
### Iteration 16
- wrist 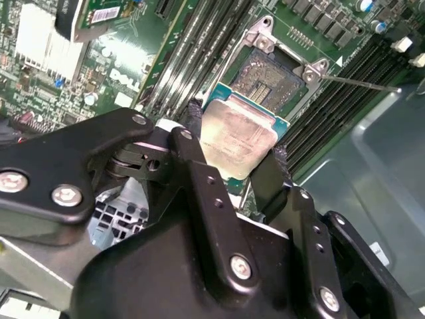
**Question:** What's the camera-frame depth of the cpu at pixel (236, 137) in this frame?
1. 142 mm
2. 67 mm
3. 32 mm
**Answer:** 1. 142 mm


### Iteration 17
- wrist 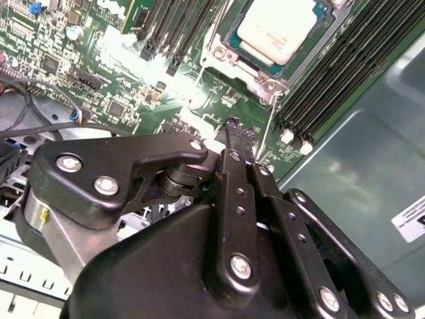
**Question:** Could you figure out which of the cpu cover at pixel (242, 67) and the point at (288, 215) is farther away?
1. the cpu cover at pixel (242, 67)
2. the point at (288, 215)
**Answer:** 1. the cpu cover at pixel (242, 67)

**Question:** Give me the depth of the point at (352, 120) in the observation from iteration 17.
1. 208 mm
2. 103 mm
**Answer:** 1. 208 mm

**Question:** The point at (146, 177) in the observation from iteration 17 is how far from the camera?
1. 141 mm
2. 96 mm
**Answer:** 2. 96 mm


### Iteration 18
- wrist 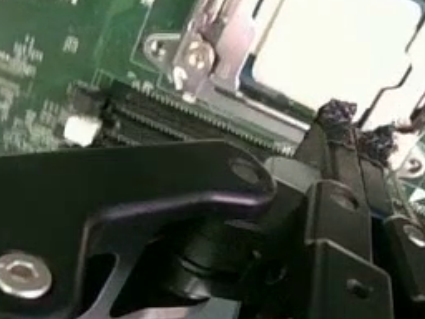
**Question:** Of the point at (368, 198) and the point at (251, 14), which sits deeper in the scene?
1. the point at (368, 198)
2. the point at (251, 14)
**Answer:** 2. the point at (251, 14)

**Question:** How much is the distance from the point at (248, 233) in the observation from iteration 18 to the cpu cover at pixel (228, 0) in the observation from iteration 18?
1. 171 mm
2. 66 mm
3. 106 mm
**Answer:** 3. 106 mm

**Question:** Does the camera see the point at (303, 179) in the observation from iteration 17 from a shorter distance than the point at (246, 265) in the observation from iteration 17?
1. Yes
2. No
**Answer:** 2. No

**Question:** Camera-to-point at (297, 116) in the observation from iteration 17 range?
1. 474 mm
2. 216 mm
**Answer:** 2. 216 mm

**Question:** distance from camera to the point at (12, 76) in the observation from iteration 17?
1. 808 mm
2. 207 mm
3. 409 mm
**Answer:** 2. 207 mm

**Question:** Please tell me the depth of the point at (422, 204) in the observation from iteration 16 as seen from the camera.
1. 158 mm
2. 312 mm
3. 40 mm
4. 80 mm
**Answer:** 1. 158 mm

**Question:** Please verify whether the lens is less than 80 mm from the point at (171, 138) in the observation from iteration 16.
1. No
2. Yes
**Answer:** 1. No

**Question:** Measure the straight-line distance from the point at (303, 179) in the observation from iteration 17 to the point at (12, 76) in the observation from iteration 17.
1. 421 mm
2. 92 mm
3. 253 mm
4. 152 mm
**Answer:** 3. 253 mm

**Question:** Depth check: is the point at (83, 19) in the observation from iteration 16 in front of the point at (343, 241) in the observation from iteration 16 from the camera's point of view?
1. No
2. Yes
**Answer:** 1. No

